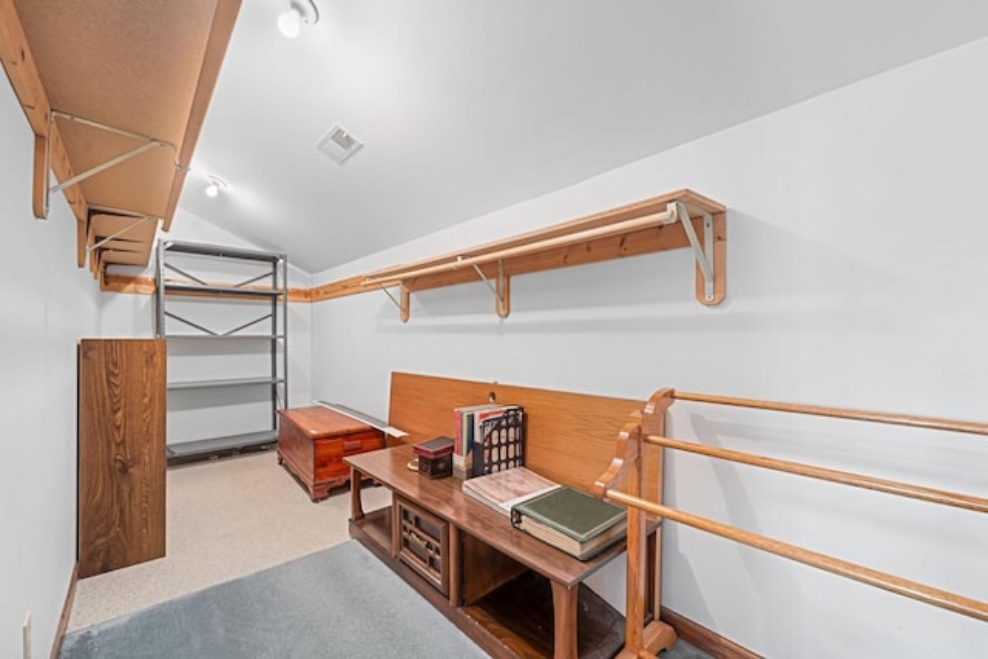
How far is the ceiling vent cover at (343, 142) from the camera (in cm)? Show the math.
Edge pixels: (325, 133), (353, 156)
Actual size ≈ 20.3 cm
Size in the image = sqrt((353 - 325)^2 + (156 - 133)^2) = 36 px
Focal length ≈ 420 px
Depth = focal length * actual size / size in the image = 420 * 20.3 / 36 = 236.8 cm
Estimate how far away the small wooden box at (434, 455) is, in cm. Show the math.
Edge pixels: (433, 438), (434, 478)
Actual size ≈ 19.5 cm
Size in the image = sqrt((434 - 433)^2 + (478 - 438)^2) = 40 px
Depth = focal length * actual size / size in the image = 420 * 19.5 / 40 = 204.8 cm
